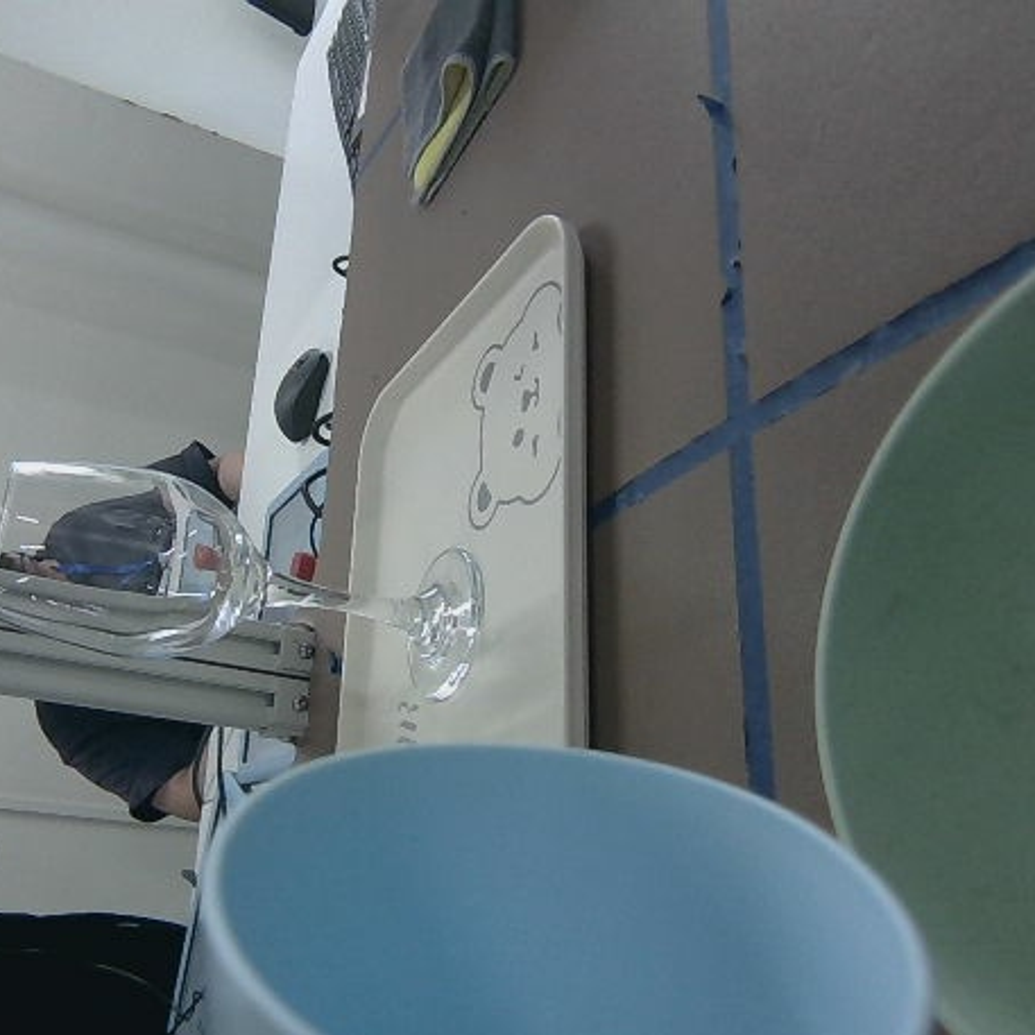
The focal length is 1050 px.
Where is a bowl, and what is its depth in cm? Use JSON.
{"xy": [456, 911], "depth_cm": 16.5}
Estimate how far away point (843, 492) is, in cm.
27.7
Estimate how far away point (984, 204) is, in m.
0.25
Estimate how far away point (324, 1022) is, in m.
0.15
